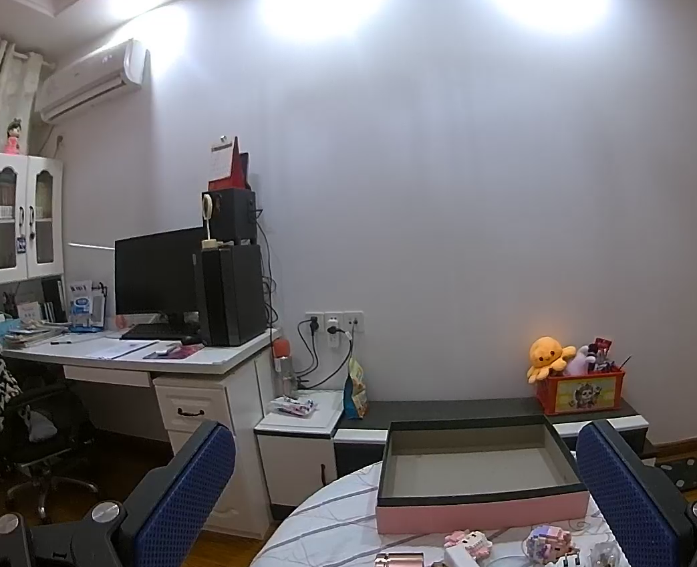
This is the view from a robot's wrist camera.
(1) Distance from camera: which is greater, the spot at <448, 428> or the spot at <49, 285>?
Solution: spot at <49, 285>
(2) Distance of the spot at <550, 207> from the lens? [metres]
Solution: 1.45
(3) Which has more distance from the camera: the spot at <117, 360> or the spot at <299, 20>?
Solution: spot at <299, 20>
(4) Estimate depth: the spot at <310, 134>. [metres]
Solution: 1.63
